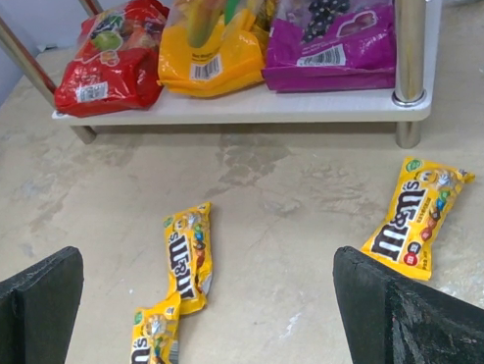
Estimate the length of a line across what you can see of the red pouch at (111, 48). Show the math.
Actual size ≈ 13.6 cm
Opposite edges: (105, 112), (115, 8)
Size in pixels = √((115 - 105)² + (112 - 8)²) = 104 px
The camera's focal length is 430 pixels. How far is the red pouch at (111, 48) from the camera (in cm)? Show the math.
Distance from the camera = focal length · actual size / size in pixels = 430 · 13.6 / 104 = 56.2 cm
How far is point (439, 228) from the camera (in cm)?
39.3
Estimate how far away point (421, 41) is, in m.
0.35
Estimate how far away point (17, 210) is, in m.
0.64
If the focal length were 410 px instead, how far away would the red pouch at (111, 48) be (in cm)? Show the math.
Distance from the camera = focal length · actual size / size in pixels = 410 · 13.6 / 104 = 53.6 cm
